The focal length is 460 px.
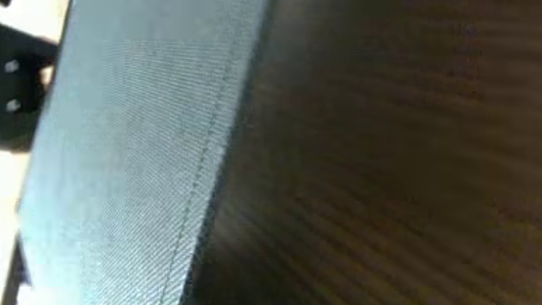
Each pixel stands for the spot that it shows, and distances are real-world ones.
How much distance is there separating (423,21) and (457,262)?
0.076m

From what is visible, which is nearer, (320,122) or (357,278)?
(357,278)

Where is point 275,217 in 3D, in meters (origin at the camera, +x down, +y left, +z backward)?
(0.027, -0.002, -0.191)

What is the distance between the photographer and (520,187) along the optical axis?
122 mm

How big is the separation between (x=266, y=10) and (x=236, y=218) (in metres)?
0.140

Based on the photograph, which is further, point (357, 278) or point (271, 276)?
point (271, 276)

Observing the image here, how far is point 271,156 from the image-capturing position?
201 mm

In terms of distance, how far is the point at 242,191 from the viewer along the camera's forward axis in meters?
0.212

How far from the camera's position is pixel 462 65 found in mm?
142

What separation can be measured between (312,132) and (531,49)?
7.8 cm

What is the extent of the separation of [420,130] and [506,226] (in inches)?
1.51

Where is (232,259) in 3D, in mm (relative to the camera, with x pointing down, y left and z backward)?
(49, 18, -207)

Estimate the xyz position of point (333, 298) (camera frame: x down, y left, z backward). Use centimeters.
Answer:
(5.0, -2.1, -15.8)

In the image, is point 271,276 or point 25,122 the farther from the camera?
point 25,122

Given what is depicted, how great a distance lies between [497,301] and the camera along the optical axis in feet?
0.393

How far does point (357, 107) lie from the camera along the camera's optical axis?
0.169 m

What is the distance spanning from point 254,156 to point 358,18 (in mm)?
72

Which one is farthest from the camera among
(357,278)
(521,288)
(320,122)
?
(320,122)

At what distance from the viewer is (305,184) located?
181 millimetres

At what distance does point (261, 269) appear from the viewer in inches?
7.48

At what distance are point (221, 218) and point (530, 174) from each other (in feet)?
0.444

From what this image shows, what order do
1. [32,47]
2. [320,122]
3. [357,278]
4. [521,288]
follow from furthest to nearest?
[32,47] → [320,122] → [357,278] → [521,288]

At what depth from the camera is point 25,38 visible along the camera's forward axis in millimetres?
233
